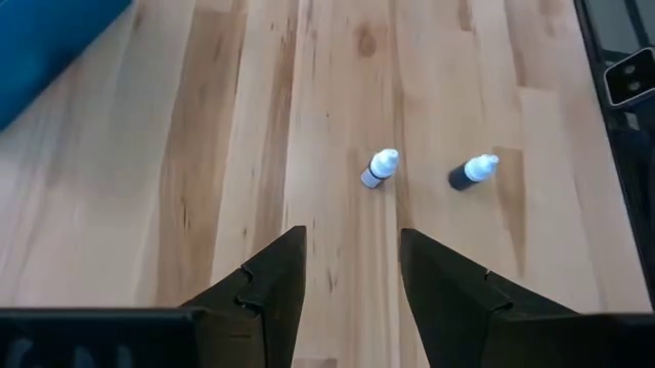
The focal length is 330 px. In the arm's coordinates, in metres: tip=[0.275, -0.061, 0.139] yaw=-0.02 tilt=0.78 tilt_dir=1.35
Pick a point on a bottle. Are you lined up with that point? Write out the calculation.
Bottle: pixel (383, 164)
Spot straight below the gripper: (306, 292)
Gap right in the picture ≈ 0.045 m
Gap up in the picture ≈ 0.082 m
Picture right, in the arm's axes = (cos(yaw), sin(yaw)) = (cos(-0.02), sin(-0.02)) = (1.000, -0.020)
Picture up, in the arm's axes = (-sin(yaw), cos(yaw)) = (0.020, 1.000)
Move = gap right × picture right + gap up × picture up = 0.045 × (1.000, -0.020) + 0.082 × (0.020, 1.000) = (0.047, 0.081) m
Goal = tip + move = (0.275, -0.061) + (0.047, 0.081) = (0.322, 0.020) m
Length of the move = √(0.047² + 0.081²) = 0.094 m
Lined up (within 0.02 m)? 0.094 ≥ 0.02, so no
